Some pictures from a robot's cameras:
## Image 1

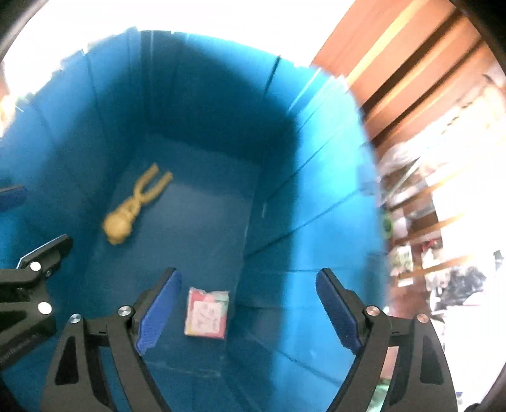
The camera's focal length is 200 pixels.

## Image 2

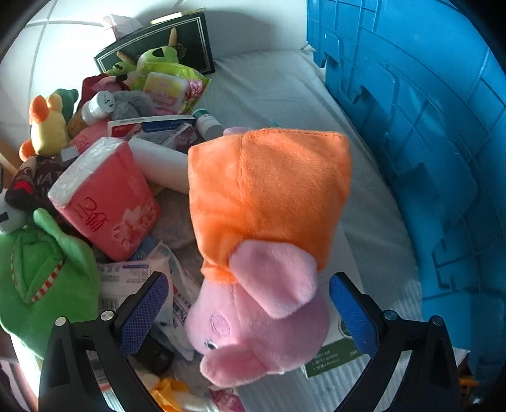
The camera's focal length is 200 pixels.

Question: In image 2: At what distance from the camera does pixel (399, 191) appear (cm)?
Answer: 20 centimeters.

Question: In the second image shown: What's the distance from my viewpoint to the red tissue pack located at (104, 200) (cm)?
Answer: 14 centimeters.

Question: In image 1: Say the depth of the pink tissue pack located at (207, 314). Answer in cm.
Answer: 29 centimeters.

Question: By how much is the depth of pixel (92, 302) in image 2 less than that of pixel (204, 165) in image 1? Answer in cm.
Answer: 29 centimeters.

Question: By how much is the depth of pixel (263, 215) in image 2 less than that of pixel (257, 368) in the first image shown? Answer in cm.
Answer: 9 centimeters.

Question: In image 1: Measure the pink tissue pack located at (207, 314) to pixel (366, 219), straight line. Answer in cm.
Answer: 28 centimeters.

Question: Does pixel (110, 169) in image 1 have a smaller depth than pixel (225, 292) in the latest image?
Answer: No.

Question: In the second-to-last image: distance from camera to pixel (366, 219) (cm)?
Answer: 14 centimeters.

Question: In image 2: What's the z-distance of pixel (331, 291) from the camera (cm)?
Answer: 11 centimeters.

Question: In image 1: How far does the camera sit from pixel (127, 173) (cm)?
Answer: 35 centimeters.

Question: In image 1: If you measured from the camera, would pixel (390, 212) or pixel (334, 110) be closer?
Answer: Pixel (334, 110).

